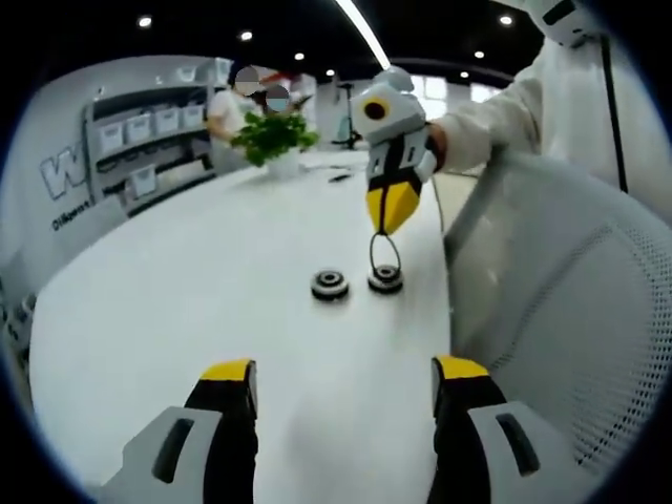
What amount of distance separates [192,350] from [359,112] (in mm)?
309

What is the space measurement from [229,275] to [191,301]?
0.228ft

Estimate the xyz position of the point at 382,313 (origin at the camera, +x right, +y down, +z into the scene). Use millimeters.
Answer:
(44, 57, 227)

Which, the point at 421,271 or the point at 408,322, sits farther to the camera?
the point at 421,271

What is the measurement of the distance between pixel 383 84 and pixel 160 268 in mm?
449

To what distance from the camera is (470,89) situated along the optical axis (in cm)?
321.0

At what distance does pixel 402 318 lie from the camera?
0.716ft

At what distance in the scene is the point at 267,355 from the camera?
0.18 meters

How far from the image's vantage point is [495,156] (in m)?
0.28

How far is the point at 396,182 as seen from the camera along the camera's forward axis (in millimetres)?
194

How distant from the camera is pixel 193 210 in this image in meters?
0.60

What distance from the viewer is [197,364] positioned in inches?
6.51

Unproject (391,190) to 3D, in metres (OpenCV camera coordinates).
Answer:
(0.046, -0.062, 0.194)

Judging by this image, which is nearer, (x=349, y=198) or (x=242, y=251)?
(x=242, y=251)

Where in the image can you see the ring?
[373, 253]

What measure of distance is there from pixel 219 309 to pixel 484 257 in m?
0.36

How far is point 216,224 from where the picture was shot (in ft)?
1.54

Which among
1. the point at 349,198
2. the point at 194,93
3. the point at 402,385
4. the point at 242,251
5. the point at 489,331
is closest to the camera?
the point at 402,385

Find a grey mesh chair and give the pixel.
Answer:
(567, 316)
